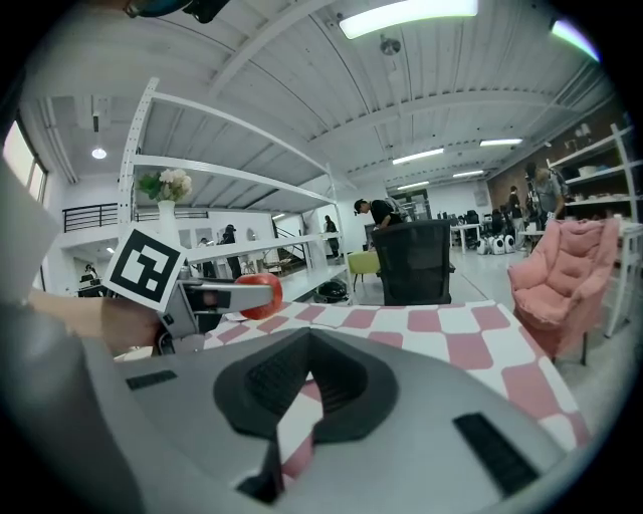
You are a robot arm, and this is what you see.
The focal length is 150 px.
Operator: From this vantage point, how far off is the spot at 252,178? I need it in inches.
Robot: 32.8 in
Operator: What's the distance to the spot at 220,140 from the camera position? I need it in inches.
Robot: 33.3 in
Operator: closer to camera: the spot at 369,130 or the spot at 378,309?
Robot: the spot at 378,309
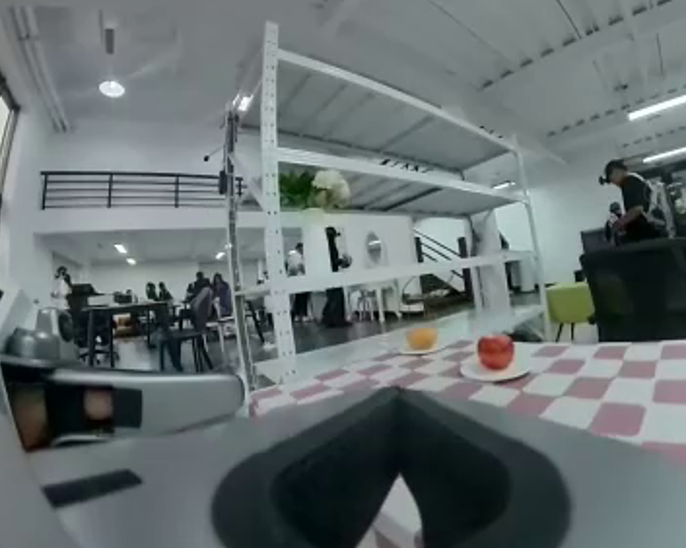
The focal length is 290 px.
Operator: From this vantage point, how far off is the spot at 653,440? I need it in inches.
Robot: 7.5 in
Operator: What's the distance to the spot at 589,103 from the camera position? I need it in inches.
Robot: 101.8 in
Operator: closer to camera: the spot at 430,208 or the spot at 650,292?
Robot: the spot at 650,292
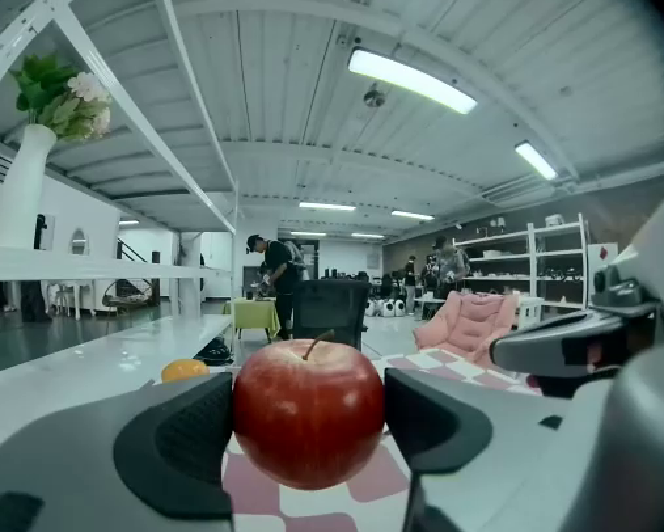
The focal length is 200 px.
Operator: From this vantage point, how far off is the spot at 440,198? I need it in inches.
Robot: 171.6 in
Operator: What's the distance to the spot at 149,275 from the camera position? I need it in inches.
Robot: 18.4 in
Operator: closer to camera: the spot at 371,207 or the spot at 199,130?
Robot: the spot at 199,130
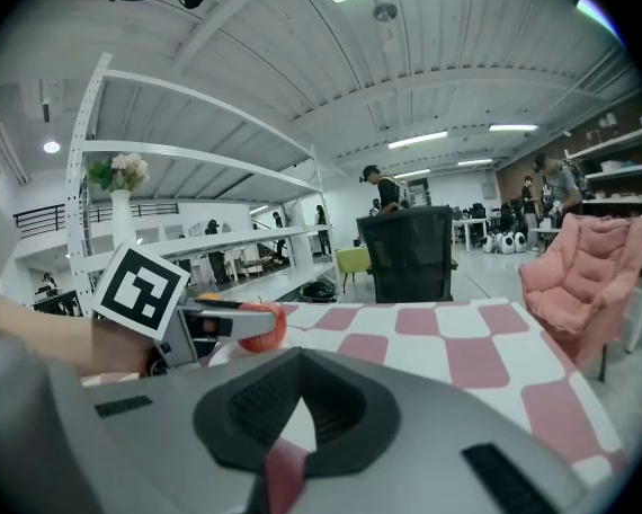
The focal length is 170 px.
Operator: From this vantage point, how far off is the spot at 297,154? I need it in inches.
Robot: 67.4 in
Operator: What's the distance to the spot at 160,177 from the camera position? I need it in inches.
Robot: 25.9 in
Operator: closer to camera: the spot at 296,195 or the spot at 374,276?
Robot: the spot at 374,276
